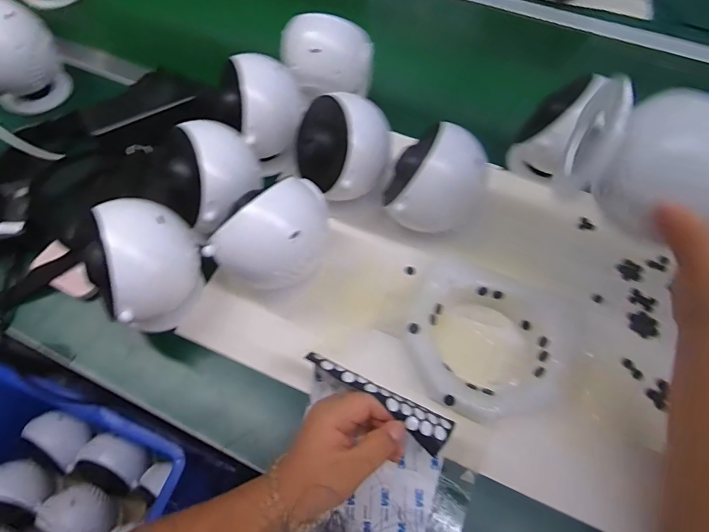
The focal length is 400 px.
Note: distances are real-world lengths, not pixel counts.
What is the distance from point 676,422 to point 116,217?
46.0 cm

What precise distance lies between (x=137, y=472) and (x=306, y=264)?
21.53 inches

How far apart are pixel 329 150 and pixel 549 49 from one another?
65.5 centimetres

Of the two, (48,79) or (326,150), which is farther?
(48,79)

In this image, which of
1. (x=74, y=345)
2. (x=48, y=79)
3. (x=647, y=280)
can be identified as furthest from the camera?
(x=48, y=79)

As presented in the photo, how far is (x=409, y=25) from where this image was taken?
1.057 metres

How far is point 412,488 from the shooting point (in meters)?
0.332

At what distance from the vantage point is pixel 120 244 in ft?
1.029

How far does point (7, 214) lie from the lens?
1.372 ft

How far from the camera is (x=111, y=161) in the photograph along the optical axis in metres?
0.467

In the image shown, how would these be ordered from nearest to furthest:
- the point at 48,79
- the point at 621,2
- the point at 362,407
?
the point at 362,407
the point at 48,79
the point at 621,2

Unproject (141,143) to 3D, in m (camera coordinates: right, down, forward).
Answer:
(-0.262, -0.151, 0.490)

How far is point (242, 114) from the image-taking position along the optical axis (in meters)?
0.407

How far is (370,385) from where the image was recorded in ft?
1.005

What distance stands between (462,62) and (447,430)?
3.016ft

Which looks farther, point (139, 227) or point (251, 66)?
point (251, 66)

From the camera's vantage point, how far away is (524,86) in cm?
84.5

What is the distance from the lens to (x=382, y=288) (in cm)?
42.8

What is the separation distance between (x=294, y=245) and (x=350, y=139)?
11.9cm

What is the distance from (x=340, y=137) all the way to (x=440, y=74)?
756 millimetres

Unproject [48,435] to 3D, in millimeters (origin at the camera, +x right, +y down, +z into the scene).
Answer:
(-505, 279, 653)

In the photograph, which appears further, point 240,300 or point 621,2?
point 621,2

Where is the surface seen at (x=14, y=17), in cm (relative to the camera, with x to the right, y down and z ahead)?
(-39.9, -29.2, 46.4)
